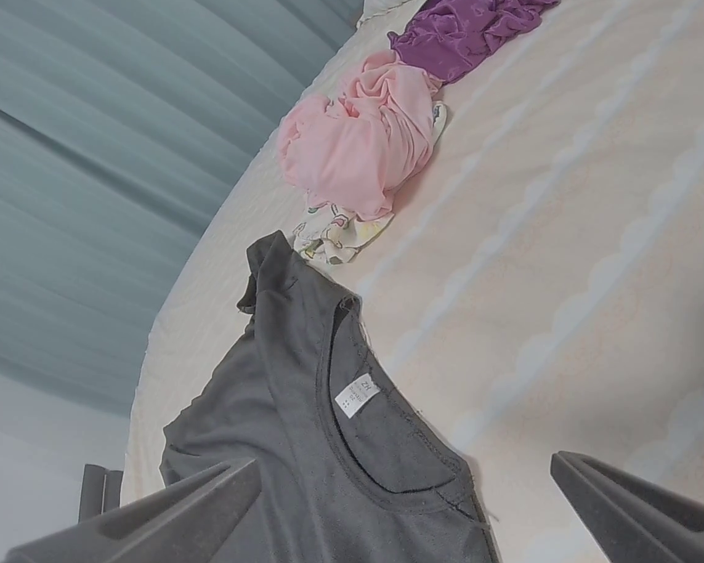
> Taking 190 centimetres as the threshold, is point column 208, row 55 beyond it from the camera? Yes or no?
No
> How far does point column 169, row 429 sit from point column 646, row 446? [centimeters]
70.2 centimetres
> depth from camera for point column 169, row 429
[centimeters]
54.9 centimetres
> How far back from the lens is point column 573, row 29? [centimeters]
22.5 centimetres
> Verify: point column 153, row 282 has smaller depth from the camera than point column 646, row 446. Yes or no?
No
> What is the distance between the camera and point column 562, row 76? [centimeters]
21.4 centimetres
